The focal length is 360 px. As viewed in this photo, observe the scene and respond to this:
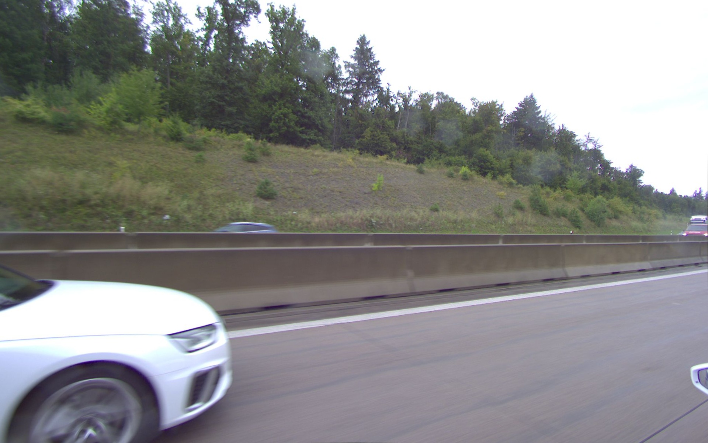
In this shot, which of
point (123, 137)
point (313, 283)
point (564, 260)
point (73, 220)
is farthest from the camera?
point (123, 137)

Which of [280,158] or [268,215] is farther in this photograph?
[280,158]

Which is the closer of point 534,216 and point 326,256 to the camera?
point 326,256

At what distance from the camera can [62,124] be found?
100.0ft

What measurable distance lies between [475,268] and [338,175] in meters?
33.6

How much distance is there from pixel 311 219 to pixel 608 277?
79.0 feet

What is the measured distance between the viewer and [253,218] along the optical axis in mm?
29794

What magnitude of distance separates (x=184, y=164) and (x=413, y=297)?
100ft

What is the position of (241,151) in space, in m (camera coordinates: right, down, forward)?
(-12.14, -7.39, 38.31)

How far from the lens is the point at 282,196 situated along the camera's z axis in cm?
3386

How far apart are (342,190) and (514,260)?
29973mm

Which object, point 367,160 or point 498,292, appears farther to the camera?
point 367,160

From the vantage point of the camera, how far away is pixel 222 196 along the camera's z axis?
3046cm

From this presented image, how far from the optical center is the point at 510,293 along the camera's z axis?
814cm

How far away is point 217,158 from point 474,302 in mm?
33496

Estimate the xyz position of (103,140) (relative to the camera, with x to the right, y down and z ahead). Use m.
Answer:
(-22.11, -7.04, 31.71)

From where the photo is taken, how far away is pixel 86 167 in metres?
27.1

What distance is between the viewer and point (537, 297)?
7.73m

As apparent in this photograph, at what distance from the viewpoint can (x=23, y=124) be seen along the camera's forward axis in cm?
2986

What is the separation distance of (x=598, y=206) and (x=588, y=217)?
2444 millimetres

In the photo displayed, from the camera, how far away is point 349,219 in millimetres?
34411

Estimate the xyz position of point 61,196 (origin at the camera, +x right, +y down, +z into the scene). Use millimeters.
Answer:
(-19454, -1736, 23914)

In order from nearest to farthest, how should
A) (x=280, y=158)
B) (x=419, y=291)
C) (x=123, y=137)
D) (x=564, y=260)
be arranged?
(x=419, y=291) → (x=564, y=260) → (x=123, y=137) → (x=280, y=158)
